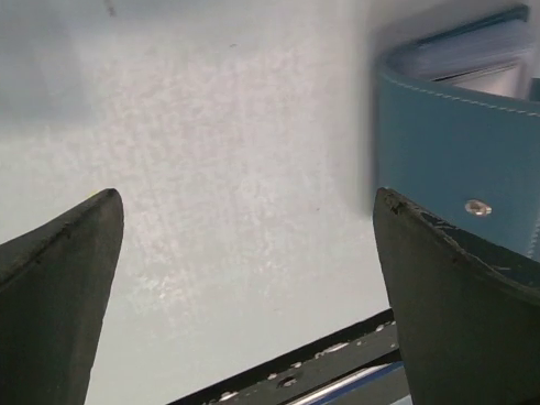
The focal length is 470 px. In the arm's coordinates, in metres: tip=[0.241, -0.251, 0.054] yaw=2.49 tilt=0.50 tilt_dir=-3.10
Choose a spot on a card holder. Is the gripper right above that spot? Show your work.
Card holder: pixel (474, 146)
Spot straight below the gripper: (203, 132)
Gap right in the picture ~ 0.088 m
Gap up in the picture ~ 0.000 m
Picture right, in the arm's axes = (cos(yaw), sin(yaw)) = (cos(2.49), sin(2.49)) = (-0.795, 0.606)
Picture up, in the arm's axes = (-sin(yaw), cos(yaw)) = (-0.606, -0.795)
Move = gap right * picture right + gap up * picture up = 0.088 * (-0.795, 0.606) + 0.000 * (-0.606, -0.795) = (-0.070, 0.053) m
Goal = tip + move = (0.241, -0.251) + (-0.070, 0.053) = (0.171, -0.198) m
Distance to move = sqrt((-0.070)**2 + 0.053**2) = 0.088 m
Lined up (within 0.02 m)? 0.088 >= 0.02, so no
